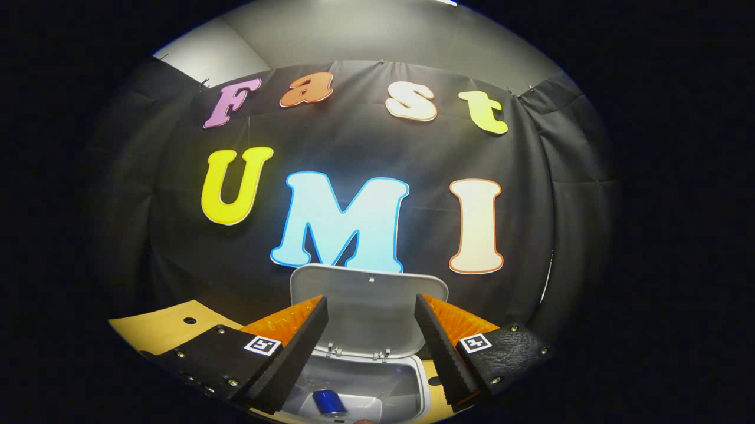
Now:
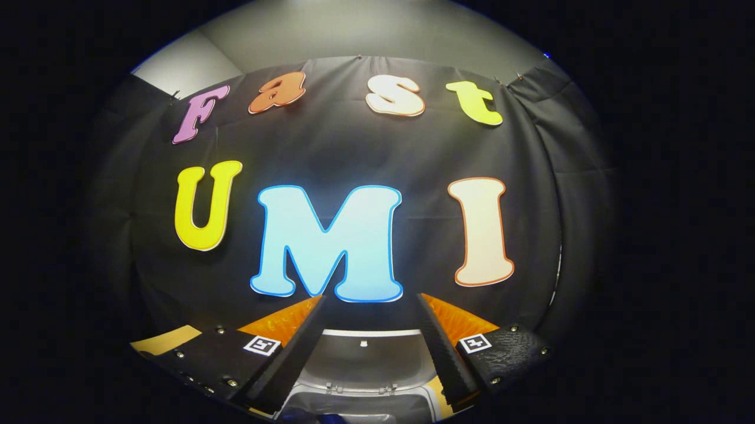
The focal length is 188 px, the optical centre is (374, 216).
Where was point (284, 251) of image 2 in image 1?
[305, 227]
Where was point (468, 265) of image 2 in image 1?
[461, 255]
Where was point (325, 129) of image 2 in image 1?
[349, 127]
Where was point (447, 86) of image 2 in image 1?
[460, 95]
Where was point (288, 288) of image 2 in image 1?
[304, 260]
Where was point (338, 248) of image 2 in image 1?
[351, 228]
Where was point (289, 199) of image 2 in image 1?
[314, 183]
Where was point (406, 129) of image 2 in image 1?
[418, 132]
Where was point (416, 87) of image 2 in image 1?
[431, 94]
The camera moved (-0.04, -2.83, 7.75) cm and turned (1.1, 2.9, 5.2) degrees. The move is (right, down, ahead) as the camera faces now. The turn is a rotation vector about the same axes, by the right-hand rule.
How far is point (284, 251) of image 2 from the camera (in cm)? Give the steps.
In image 1: (305, 227)
Lens distortion: too large to triangulate
Depth by eye ≈ 37.4 cm
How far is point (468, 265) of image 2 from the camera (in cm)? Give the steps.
In image 1: (461, 255)
Lens distortion: too large to triangulate
Depth by eye ≈ 38.3 cm
